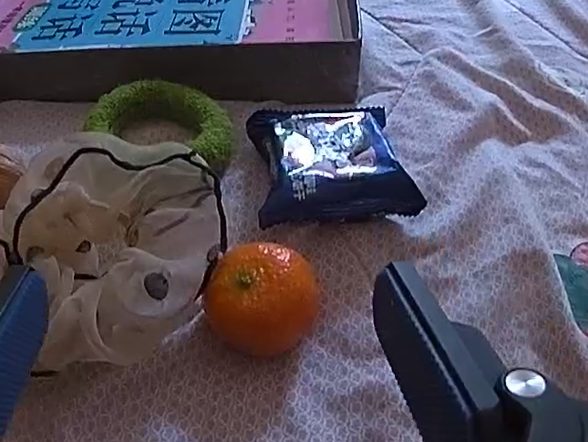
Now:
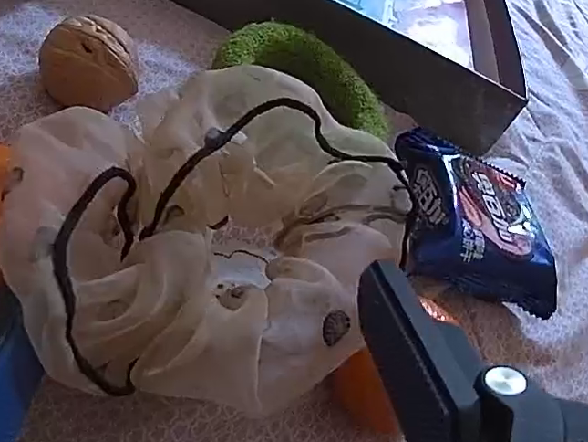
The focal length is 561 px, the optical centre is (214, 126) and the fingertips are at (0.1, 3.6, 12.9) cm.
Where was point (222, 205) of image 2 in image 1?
[76, 233]
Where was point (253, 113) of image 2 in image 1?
[65, 168]
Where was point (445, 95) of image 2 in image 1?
[292, 71]
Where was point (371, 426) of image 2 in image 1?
[267, 356]
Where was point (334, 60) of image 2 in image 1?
[178, 90]
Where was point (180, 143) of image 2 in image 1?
[18, 208]
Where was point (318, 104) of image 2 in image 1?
[112, 142]
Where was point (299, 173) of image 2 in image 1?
[124, 192]
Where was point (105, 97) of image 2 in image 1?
[3, 194]
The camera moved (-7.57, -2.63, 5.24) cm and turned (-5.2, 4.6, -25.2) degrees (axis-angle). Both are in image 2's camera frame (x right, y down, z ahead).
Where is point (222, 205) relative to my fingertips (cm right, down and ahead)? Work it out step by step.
Same point in image 1: (76, 233)
Lens distortion: small
With the camera's turn undone = (76, 233) rotated by (5.2, -4.6, 25.2) degrees = (8, 105)
Disparity in x = 8 - 222 = -214 px
Pixels from centre = 8 - 214 = -206 px
Depth = (focal length · move right - pixels from centre · move ahead) / disparity = (561 · (-7.57) - (-206) · 5.24) / (-214) = (-4246.77 - (-1079.44)) / (-214) = -3167.33 / (-214) = 14.8 cm
Right of the camera = (x - centre x) · depth / focal length = (222 - 214) · 14.8 / 561 = 0.2 cm
Down from the camera = (y - centre y) · depth / focal length = (205 - 126) · 14.8 / 561 = 2.1 cm
From the fingertips = (right, down, depth) - fingertips = (0.2, 2.1, 14.8) - (0.1, 3.6, 12.9) = (0.1, -1.5, 1.9) cm
Between the fingers? no
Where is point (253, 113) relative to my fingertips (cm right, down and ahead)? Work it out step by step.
Same point in image 1: (65, 168)
Lens distortion: small
With the camera's turn undone = (65, 168) rotated by (5.2, -4.6, 25.2) degrees = (24, 40)
Disparity in x = 24 - 253 = -229 px
Pixels from centre = 24 - 214 = -190 px
Depth = (focal length · move right - pixels from centre · move ahead) / disparity = (561 · (-7.57) - (-190) · 5.24) / (-229) = (-4246.77 - (-995.6)) / (-229) = -3251.17 / (-229) = 14.2 cm
Right of the camera = (x - centre x) · depth / focal length = (253 - 214) · 14.2 / 561 = 1.0 cm
Down from the camera = (y - centre y) · depth / focal length = (113 - 126) · 14.2 / 561 = -0.3 cm
From the fingertips = (right, down, depth) - fingertips = (1.0, -0.3, 14.2) - (0.1, 3.6, 12.9) = (0.9, -3.9, 1.3) cm
Between the fingers? no
